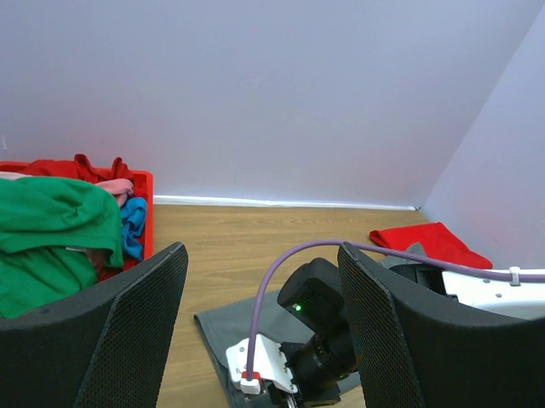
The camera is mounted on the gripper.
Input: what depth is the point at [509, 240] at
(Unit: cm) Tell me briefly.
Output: Around 87.5cm.
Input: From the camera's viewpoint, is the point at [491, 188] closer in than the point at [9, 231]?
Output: Nope
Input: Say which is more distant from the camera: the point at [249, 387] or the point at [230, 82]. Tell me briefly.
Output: Probably the point at [230, 82].
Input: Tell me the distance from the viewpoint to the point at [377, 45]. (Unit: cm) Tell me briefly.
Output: Somewhere near 74.8cm.
